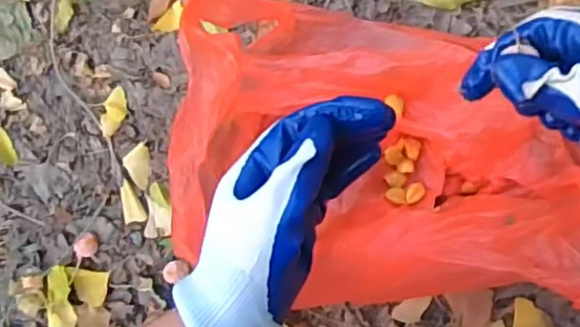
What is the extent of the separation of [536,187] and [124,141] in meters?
0.357

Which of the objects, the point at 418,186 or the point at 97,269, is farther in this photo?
the point at 97,269

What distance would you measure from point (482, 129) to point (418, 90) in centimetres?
6.1

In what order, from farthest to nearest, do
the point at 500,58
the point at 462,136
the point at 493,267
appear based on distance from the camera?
the point at 462,136, the point at 493,267, the point at 500,58

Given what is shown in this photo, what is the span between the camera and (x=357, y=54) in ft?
1.622

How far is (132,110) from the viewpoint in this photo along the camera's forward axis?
0.583 meters

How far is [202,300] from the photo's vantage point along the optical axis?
1.142ft

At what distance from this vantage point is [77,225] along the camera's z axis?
0.591 m

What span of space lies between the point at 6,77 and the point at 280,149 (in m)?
0.368

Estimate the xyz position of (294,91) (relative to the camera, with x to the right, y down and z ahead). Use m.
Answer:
(0.004, -0.058, 0.515)

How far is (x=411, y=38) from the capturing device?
497mm

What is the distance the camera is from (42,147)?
0.600 m

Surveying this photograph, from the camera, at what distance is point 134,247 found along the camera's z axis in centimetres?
58.9

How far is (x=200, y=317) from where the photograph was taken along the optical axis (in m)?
0.341

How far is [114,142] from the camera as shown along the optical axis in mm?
586

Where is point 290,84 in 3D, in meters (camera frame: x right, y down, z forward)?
(0.001, -0.063, 0.508)

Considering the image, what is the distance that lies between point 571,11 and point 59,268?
471 millimetres

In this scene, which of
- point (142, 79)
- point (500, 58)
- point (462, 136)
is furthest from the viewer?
point (142, 79)

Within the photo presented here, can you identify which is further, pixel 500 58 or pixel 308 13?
pixel 308 13

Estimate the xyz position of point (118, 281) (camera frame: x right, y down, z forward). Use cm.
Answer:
(-16.2, 11.2, 59.2)

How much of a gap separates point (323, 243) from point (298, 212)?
6.80 inches

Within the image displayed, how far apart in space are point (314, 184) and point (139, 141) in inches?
11.17

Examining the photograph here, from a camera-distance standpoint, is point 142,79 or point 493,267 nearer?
point 493,267
